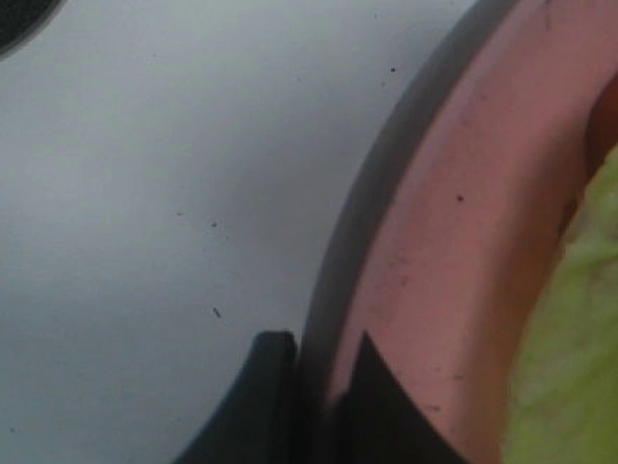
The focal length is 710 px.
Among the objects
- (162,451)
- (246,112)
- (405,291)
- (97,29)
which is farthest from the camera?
(162,451)

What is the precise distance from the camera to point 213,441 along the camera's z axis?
0.084 m

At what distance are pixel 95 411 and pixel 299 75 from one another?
0.413 feet

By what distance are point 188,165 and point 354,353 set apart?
130 mm

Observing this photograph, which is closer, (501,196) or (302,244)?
(501,196)

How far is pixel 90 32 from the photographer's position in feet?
0.650

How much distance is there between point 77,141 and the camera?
0.205 metres

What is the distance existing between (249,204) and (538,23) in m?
0.135

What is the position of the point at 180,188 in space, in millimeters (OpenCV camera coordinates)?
(-40, -14, 223)

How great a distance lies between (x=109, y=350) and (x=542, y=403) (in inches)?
5.82

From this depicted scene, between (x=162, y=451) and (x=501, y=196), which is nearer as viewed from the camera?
(x=501, y=196)

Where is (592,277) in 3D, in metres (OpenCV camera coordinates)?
(0.046, 0.007, 0.117)

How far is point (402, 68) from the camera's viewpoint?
245mm

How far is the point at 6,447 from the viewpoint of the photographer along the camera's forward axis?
0.221 metres

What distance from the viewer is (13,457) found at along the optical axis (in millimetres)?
223

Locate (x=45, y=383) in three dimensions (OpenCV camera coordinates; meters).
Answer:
(-0.080, 0.046, 0.221)

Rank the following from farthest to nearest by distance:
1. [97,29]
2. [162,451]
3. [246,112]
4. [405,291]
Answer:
1. [162,451]
2. [246,112]
3. [97,29]
4. [405,291]

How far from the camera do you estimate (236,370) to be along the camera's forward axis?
0.251 m

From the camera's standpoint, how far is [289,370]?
0.103 meters

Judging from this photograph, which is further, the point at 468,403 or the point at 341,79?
the point at 341,79

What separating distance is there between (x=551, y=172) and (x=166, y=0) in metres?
0.128

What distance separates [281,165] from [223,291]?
4.6cm

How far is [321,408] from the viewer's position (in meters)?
0.099
